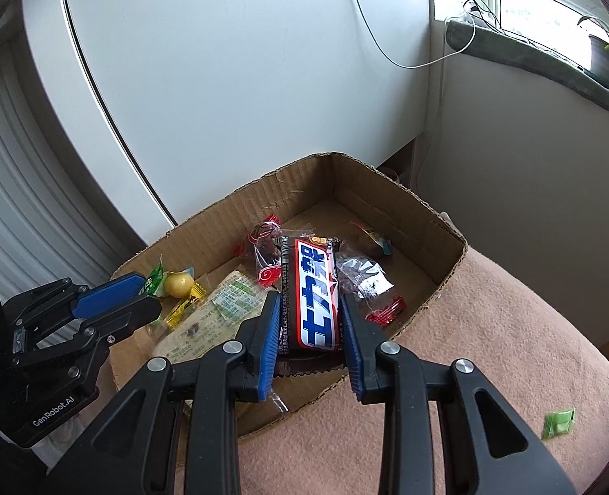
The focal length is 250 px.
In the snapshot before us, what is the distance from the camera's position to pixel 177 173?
9.08 inches

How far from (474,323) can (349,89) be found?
350mm

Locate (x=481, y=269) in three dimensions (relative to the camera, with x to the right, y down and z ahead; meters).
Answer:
(0.164, 0.023, 0.191)

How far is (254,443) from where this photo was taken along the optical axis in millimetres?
141

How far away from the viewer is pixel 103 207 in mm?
286

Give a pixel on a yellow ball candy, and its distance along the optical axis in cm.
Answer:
(178, 284), 20.2 cm

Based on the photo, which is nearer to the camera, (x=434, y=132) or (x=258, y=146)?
(x=258, y=146)

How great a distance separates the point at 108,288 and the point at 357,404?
0.608 feet

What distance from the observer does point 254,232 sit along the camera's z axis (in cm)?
21.5

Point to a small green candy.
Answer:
(557,422)

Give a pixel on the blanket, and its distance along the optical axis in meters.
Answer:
(490,345), 0.152 meters

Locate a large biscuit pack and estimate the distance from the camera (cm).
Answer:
(216, 316), 17.0 cm

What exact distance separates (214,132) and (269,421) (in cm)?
26.9

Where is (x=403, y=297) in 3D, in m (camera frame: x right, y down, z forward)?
(0.081, 0.041, 0.193)

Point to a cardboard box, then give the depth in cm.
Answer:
(445,239), 16.1 cm

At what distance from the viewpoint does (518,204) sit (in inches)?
17.86

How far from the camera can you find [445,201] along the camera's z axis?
0.663 m

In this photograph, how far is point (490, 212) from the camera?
1.789 ft

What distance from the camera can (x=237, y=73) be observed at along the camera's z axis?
0.685 ft

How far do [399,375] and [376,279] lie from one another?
0.120 m

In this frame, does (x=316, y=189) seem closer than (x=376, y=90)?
Yes

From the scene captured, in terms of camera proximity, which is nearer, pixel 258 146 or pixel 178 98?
pixel 178 98
